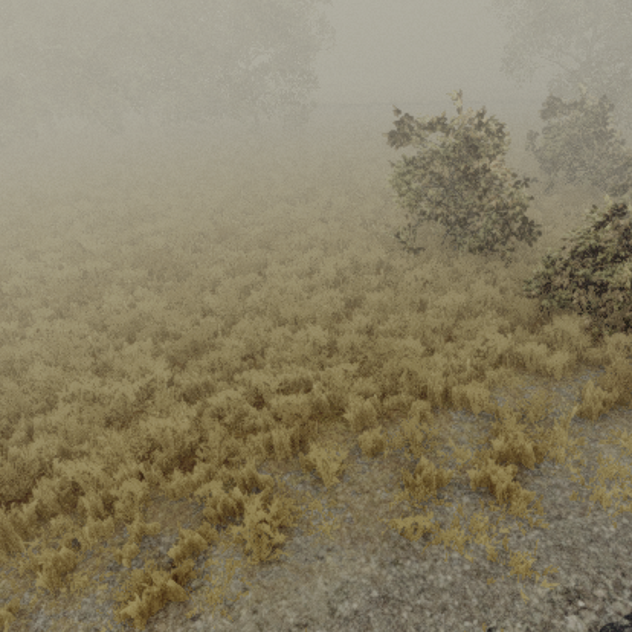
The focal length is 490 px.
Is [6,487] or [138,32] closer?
[6,487]

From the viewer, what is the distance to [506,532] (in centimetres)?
515

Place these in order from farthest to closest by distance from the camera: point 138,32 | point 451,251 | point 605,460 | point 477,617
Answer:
point 138,32 > point 451,251 > point 605,460 > point 477,617

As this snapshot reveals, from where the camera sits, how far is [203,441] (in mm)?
6944

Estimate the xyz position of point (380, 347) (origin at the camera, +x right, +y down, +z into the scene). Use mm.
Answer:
(1118, 533, 8079)

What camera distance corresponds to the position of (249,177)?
2148 centimetres

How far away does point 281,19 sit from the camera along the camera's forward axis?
27.9 m

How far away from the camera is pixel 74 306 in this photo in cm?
1070

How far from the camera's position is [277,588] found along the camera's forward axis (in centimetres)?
485

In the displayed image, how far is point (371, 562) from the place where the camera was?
5.01 m

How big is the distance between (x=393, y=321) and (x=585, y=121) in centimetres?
1239

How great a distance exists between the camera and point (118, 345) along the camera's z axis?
31.2 ft

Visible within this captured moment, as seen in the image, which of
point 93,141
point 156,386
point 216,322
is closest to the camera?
point 156,386

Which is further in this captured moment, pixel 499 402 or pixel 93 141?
pixel 93 141

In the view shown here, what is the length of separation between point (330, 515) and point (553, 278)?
21.5 feet

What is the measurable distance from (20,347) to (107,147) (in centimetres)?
2244

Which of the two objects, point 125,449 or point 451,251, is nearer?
point 125,449

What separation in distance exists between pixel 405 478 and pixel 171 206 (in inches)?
566

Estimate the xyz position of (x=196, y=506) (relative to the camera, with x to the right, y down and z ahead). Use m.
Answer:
(-1.39, 2.27, 5.91)

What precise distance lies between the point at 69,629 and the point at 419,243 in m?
11.5

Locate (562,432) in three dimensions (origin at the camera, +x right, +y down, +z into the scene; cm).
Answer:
(336, 159, 627)

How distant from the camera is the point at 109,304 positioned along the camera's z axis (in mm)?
10570

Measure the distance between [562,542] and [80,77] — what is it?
28970 mm
